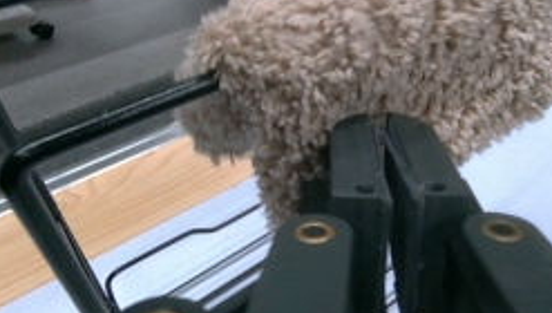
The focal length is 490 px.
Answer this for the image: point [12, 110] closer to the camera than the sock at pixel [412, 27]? No.
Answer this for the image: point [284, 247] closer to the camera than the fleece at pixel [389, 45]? Yes.
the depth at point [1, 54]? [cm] 154.9 cm.
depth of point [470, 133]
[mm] 131 mm.
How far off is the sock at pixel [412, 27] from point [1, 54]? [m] 1.701 m.
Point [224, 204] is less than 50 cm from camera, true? Yes.
